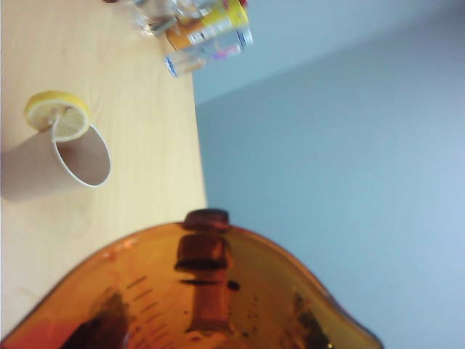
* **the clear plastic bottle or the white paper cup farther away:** clear plastic bottle
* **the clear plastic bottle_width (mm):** 56
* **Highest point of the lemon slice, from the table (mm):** 117
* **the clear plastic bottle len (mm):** 240
